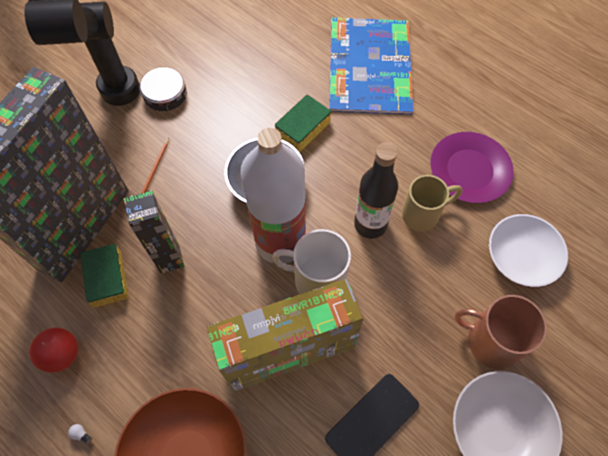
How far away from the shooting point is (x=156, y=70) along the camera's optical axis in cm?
111.6

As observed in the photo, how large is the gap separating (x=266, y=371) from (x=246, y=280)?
7.12 inches

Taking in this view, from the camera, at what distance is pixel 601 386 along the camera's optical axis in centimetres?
87.9

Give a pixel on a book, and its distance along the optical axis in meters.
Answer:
(370,66), 1.150 meters

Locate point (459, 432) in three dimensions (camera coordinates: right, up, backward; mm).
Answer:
(229, -301, -831)

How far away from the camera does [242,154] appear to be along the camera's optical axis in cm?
103.5

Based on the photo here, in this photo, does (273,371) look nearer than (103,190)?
Yes

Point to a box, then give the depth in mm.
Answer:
(286, 335), 756 mm

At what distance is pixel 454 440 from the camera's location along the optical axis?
848 millimetres

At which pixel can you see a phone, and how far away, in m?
(373,419), 0.855 m

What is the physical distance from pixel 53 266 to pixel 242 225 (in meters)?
0.31

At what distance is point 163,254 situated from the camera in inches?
35.85

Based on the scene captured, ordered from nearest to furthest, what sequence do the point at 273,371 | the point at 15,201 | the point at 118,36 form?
the point at 15,201
the point at 273,371
the point at 118,36

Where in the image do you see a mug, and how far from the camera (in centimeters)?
(317, 260), 97.3 centimeters

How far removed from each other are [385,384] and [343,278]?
0.18m

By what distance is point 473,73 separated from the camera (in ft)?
3.79

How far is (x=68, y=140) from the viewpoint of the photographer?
0.83m

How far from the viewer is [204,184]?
3.427 ft

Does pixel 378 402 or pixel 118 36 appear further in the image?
pixel 118 36

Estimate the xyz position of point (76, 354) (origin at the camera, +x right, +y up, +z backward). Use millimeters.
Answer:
(-347, -193, -886)

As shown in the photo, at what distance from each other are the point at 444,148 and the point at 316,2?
0.46 meters
